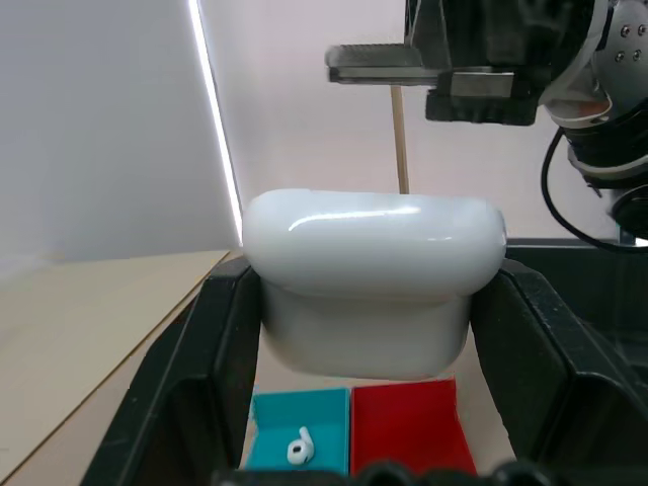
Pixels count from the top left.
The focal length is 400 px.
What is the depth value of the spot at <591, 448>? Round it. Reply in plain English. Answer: It's roughly 0.06 m from the lens.
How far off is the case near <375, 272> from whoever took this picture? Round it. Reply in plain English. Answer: About 0.07 m from the camera.
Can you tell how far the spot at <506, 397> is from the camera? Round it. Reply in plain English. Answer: It's roughly 0.07 m from the lens.
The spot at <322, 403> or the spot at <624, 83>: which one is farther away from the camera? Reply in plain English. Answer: The spot at <322, 403> is more distant.
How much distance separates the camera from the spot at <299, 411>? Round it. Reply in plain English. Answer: I'd say 0.29 m.
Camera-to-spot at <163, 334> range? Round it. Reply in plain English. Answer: That's 0.07 m.
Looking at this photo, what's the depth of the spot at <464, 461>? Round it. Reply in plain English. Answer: About 0.24 m from the camera.
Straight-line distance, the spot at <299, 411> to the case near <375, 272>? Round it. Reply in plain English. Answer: Around 0.24 m, point to point.
